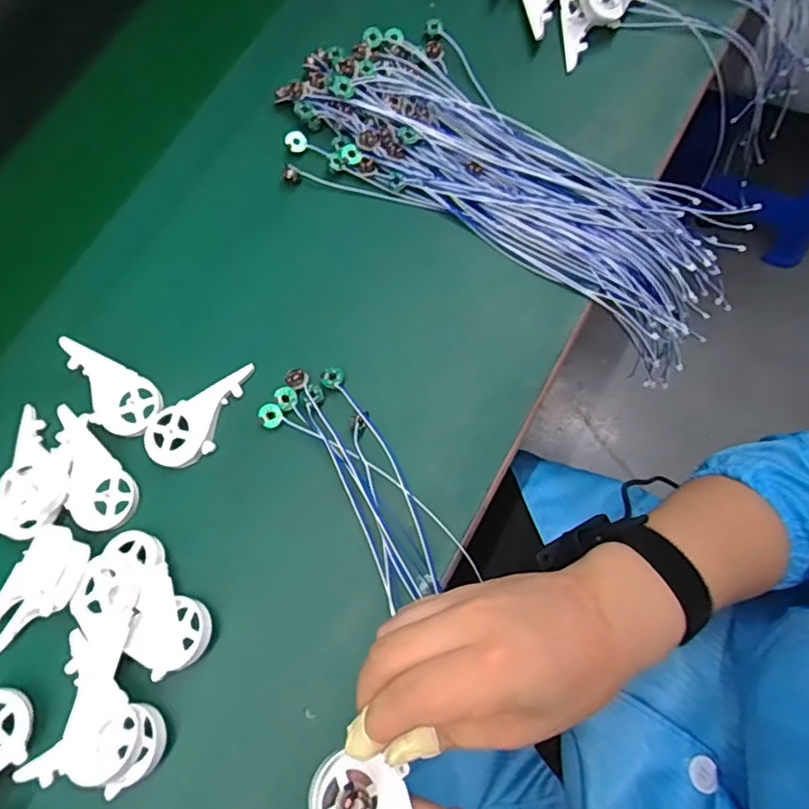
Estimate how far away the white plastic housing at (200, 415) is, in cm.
43.0
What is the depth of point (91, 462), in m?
0.41
